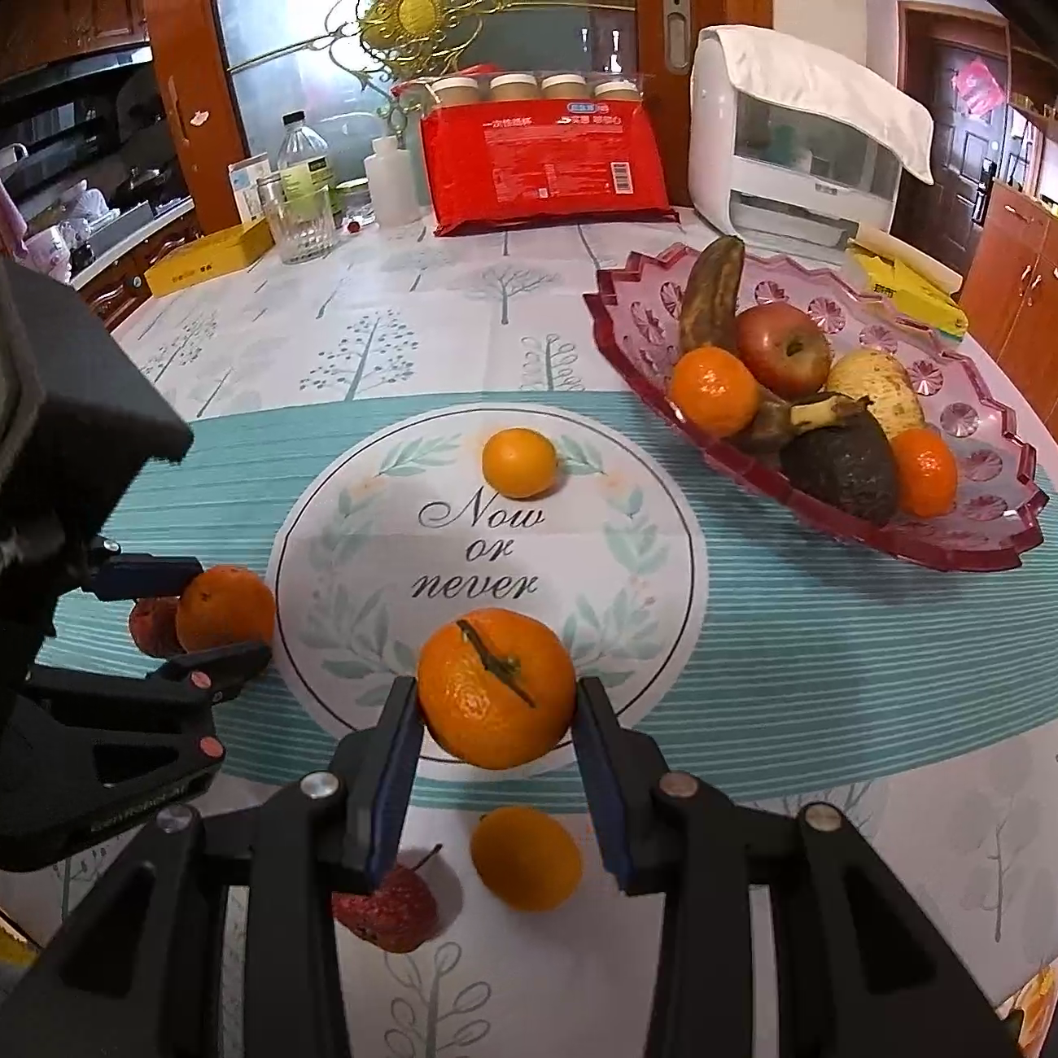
farther from viewpoint the white appliance at pixel x=786, y=181 vs the red fruit at pixel x=781, y=343: The white appliance
the small orange at pixel x=496, y=681 breadth: 1.4 inches
the yellow box at pixel x=225, y=251 distance from lens: 19.7 inches
the small orange at pixel x=496, y=681 depth from viewpoint: 4.0 inches
